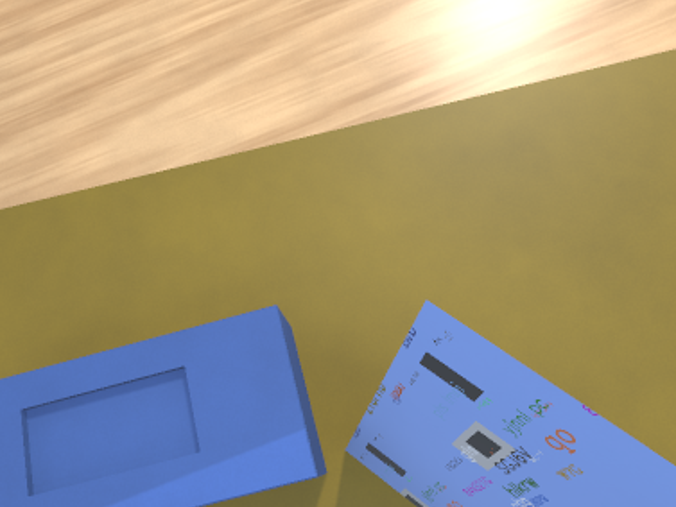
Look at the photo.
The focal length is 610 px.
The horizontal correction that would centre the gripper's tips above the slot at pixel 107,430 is 0.045 metres.
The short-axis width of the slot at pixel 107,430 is 0.027 metres.
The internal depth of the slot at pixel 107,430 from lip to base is 0.003 metres.
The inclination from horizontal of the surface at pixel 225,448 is 0 degrees.
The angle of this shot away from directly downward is 18 degrees.
